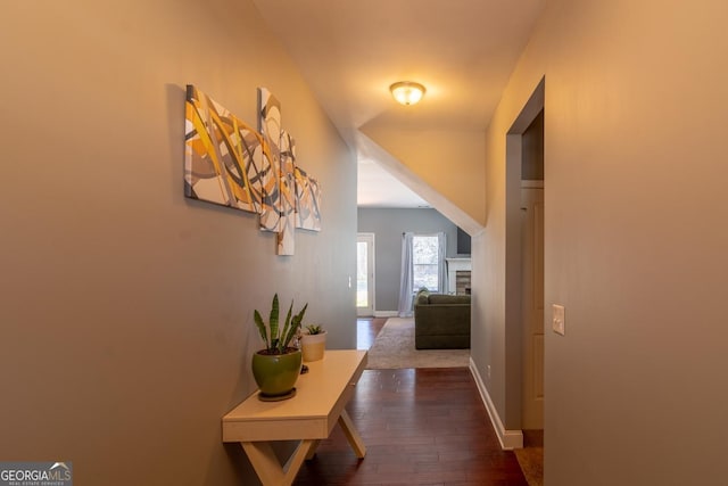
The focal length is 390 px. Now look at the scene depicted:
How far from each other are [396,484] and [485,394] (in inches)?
64.4

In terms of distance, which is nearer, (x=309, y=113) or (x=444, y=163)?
(x=309, y=113)

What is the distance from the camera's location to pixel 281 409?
166 cm

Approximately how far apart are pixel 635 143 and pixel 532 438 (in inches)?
102

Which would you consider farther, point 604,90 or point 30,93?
point 604,90

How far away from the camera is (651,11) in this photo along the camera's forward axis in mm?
1024

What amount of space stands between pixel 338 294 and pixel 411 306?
588 centimetres

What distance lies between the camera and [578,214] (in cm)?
149

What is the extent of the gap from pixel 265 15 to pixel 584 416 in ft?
7.68

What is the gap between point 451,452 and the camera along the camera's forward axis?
276 cm

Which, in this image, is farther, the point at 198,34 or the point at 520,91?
the point at 520,91

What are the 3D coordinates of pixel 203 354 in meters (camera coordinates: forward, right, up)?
(1.48, -0.61, -0.42)

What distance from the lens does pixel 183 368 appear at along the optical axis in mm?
1352

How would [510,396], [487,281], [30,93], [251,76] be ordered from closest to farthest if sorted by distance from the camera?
1. [30,93]
2. [251,76]
3. [510,396]
4. [487,281]

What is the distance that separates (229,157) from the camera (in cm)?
157

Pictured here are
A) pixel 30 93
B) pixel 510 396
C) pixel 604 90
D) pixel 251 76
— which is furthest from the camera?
pixel 510 396

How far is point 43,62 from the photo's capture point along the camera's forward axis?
2.76 ft

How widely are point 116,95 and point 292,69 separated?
5.59 feet

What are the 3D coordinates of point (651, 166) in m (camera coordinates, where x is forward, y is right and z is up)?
(1.02, 0.75, 0.20)

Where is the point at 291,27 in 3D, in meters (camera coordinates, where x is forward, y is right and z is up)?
(2.19, -0.40, 1.20)

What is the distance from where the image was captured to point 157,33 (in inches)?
47.7

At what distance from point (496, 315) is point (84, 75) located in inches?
122

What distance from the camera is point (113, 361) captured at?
103 cm
